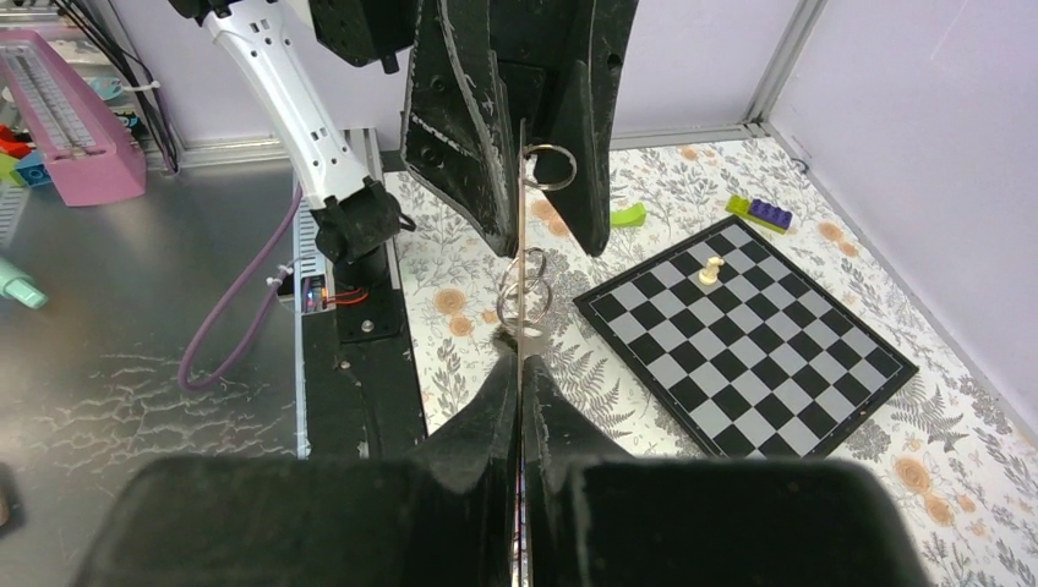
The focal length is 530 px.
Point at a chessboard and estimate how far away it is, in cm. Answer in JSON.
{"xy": [761, 363], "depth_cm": 63.7}
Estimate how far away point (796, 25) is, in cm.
88.4
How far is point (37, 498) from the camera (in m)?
0.488
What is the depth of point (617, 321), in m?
0.655
